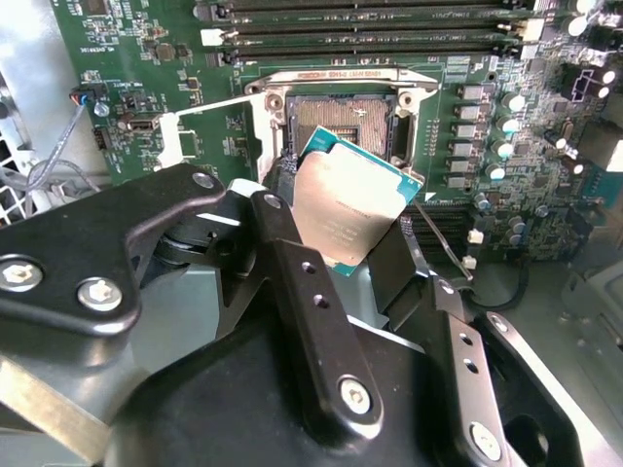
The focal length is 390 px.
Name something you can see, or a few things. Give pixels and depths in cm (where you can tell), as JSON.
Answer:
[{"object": "cpu cover", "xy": [209, 131], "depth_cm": 22.2}, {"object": "thin wire lever", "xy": [443, 244]}]

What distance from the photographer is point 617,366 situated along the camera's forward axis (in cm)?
18.8

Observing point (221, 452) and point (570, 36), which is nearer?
point (221, 452)

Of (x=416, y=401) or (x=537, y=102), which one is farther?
(x=537, y=102)

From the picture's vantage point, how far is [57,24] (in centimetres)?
19.3

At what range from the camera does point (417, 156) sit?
226mm

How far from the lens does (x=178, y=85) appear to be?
208mm

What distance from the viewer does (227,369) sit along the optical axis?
63 millimetres

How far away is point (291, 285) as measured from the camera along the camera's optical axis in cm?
7.8

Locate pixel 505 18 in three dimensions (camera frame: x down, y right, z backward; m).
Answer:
(-0.100, 0.092, -0.179)

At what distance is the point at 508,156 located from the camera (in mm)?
217

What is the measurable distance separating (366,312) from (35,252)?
0.20m

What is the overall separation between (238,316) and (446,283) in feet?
0.22

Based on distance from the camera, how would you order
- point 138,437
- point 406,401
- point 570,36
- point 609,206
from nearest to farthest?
1. point 138,437
2. point 406,401
3. point 570,36
4. point 609,206

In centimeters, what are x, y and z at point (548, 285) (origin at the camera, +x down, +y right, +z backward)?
(3.5, 15.5, -24.8)

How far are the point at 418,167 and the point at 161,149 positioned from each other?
15.4 cm

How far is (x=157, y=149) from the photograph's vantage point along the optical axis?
0.23 meters

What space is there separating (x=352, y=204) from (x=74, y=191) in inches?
8.43
